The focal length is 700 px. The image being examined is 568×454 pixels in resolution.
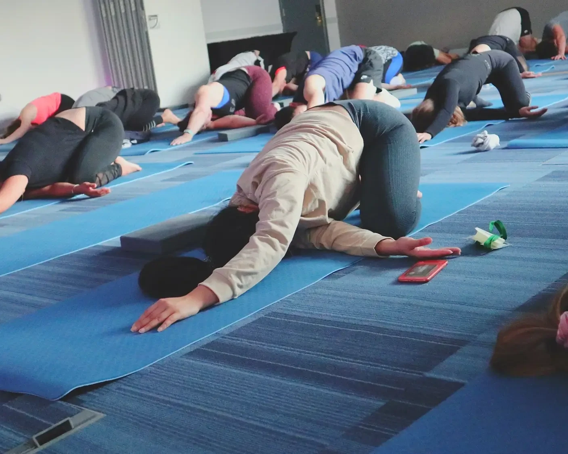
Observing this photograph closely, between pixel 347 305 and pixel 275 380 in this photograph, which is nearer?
pixel 275 380

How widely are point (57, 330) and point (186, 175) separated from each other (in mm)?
2577

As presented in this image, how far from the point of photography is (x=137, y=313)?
2186mm

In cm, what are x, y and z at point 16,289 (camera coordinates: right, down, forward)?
(-103, 24, 268)

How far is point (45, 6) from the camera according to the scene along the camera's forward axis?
8492 mm

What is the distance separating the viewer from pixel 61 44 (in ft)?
28.6

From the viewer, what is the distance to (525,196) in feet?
9.76

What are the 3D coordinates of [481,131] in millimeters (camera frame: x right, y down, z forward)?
(1350, -654, 4754)

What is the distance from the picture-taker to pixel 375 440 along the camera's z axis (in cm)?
135

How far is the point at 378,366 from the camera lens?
1662 millimetres

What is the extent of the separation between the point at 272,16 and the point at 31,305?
31.3 ft

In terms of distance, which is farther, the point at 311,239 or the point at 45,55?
the point at 45,55

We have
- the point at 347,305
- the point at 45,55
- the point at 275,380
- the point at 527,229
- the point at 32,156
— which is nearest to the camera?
the point at 275,380

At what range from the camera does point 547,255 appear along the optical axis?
7.34 ft

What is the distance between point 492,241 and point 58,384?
1.46 m

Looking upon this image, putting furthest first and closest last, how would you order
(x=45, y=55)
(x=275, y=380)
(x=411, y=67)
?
(x=411, y=67), (x=45, y=55), (x=275, y=380)

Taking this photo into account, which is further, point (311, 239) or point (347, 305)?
point (311, 239)

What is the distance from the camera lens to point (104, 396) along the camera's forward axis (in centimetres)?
171

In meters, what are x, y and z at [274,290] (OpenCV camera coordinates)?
(-0.03, 0.20, 2.25)

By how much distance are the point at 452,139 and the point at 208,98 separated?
246cm

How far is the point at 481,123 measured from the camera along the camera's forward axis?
5.02 m

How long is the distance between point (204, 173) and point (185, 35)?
208 inches

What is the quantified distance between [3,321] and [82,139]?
2.28m
